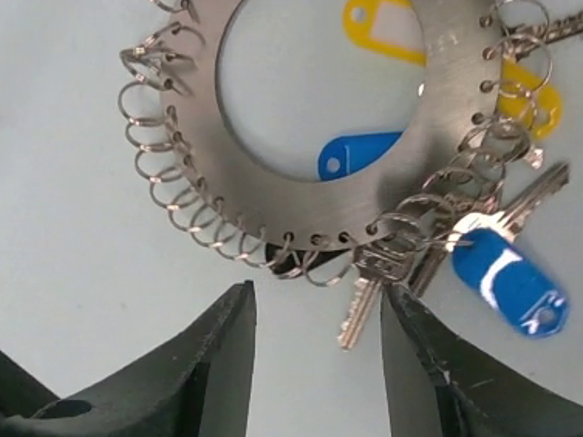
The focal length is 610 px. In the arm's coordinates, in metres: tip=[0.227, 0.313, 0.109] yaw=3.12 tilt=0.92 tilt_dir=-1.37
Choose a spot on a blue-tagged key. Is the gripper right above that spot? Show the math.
Blue-tagged key: pixel (512, 284)
Where the gripper would land: (385, 274)
Error right in the image ≈ 0.047 m
Error up in the image ≈ -0.003 m
Image right, in the arm's axes = (cos(yaw), sin(yaw)) = (cos(3.12), sin(3.12)) = (-1.000, 0.022)
Image up, in the arm's axes = (-sin(yaw), cos(yaw)) = (-0.022, -1.000)
Move = error right · image right + error up · image up = 0.047 · (-1.000, 0.022) + (-0.003) · (-0.022, -1.000) = (-0.047, 0.004) m
Target = tip + move = (0.227, 0.313) + (-0.047, 0.004) = (0.180, 0.317) m
Distance to move = √((-0.047)² + 0.004²) = 0.047 m
Lined up (within 0.02 m)? 0.047 ≥ 0.02, so no
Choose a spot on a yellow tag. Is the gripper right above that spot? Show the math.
Yellow tag: pixel (379, 17)
Where the gripper would land: (385, 274)
Error right in the image ≈ -0.001 m
Error up in the image ≈ 0.099 m
Image right, in the arm's axes = (cos(yaw), sin(yaw)) = (cos(3.12), sin(3.12)) = (-1.000, 0.022)
Image up, in the arm's axes = (-sin(yaw), cos(yaw)) = (-0.022, -1.000)
Move = error right · image right + error up · image up = -0.001 · (-1.000, 0.022) + 0.099 · (-0.022, -1.000) = (-0.001, -0.099) m
Target = tip + move = (0.227, 0.313) + (-0.001, -0.099) = (0.226, 0.214) m
Distance to move = √((-0.001)² + (-0.099)²) = 0.099 m
Lined up (within 0.02 m)? 0.099 ≥ 0.02, so no
